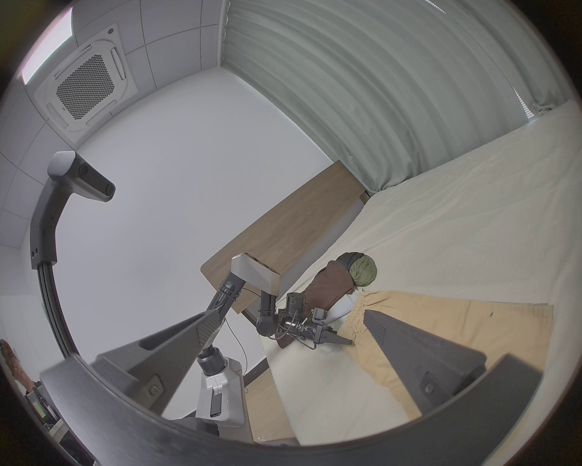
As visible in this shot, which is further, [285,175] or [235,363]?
[285,175]

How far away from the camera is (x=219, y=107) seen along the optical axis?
1.202 metres

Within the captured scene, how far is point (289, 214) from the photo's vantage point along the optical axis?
1158 mm

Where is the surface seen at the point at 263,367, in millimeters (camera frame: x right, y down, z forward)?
(-196, 985, 926)

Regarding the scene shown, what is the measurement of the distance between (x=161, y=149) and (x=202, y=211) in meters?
0.711

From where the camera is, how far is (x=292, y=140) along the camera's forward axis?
4.497 ft

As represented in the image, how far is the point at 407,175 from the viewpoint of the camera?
3.284 feet

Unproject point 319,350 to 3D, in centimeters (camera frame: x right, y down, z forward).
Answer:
(9.0, 36.0, 40.8)

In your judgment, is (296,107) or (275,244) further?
(296,107)

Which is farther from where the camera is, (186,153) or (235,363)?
(186,153)

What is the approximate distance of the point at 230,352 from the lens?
88.2 centimetres

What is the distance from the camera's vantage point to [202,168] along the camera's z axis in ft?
3.509

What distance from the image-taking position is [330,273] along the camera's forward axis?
67.0 cm

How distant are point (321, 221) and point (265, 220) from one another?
431 mm

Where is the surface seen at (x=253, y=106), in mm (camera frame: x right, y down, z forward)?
(-376, -1301, 1319)

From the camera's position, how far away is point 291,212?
1167 millimetres

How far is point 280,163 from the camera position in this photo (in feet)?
4.210

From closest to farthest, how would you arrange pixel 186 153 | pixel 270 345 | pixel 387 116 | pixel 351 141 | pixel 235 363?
pixel 235 363
pixel 270 345
pixel 387 116
pixel 186 153
pixel 351 141

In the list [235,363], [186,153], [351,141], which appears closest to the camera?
[235,363]

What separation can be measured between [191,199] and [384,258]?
1.228 m

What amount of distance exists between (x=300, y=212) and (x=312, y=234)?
18.7cm

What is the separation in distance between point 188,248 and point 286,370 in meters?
0.932

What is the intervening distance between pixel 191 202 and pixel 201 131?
0.672 meters
